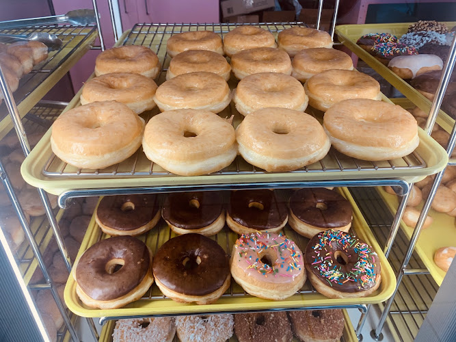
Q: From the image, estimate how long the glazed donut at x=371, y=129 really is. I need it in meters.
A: 0.103 m
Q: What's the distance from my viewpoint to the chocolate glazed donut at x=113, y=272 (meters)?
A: 0.599 m
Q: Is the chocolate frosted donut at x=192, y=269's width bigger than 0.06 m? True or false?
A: True
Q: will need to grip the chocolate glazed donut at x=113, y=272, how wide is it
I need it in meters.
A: 0.097 m
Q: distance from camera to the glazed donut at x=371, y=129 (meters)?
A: 0.526 m
